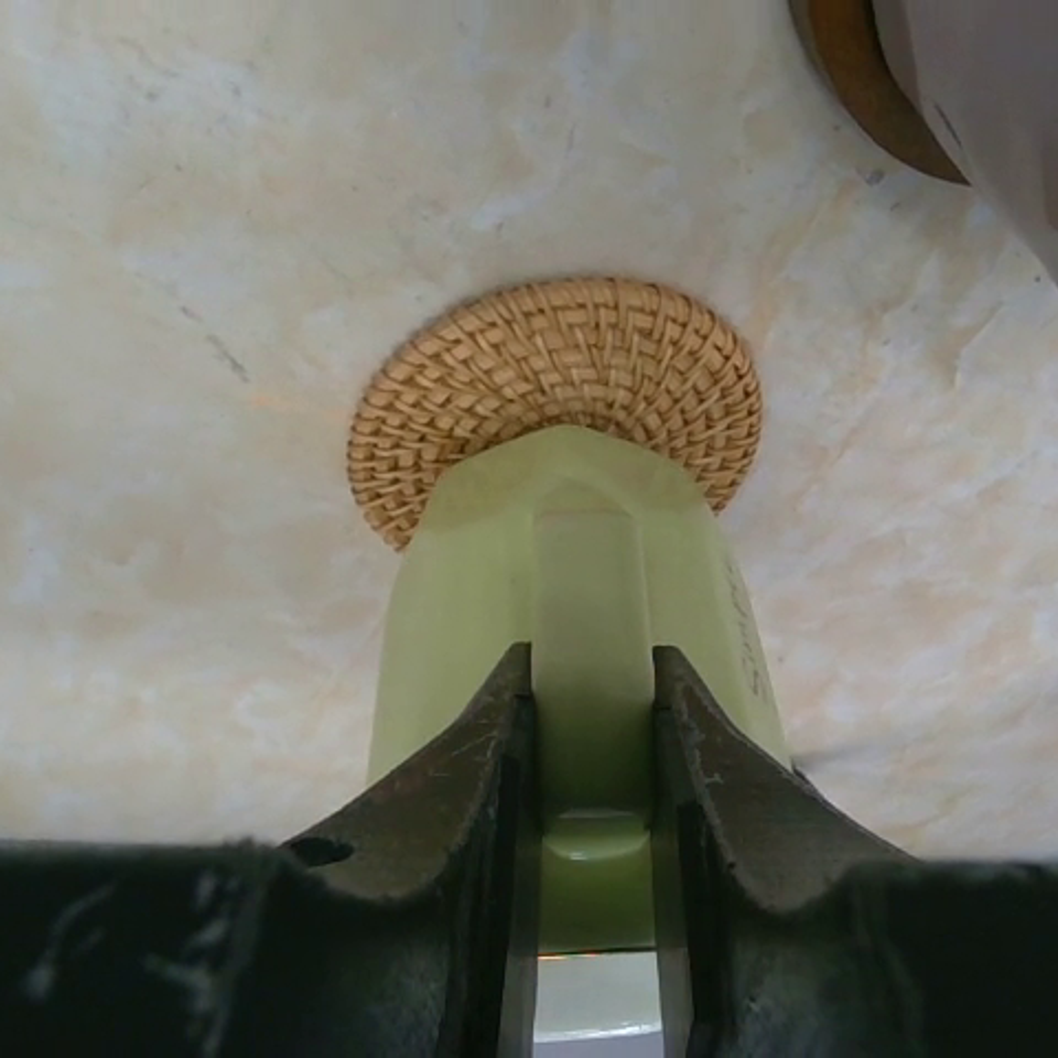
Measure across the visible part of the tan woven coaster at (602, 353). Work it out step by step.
Real span ≈ 9.4 cm
Edge pixels: (352, 429), (757, 381)
Apparent span = sqrt((757 - 352)^2 + (429 - 381)^2) = 408 px
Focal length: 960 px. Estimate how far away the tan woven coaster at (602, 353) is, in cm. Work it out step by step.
Distance from the camera = focal length * real span / apparent span = 960 * 9.4 / 408 = 22.1 cm
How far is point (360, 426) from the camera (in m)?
0.212
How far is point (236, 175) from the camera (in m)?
0.168
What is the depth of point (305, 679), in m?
0.283
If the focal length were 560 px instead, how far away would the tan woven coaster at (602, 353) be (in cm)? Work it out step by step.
Distance from the camera = focal length * real span / apparent span = 560 * 9.4 / 408 = 12.9 cm
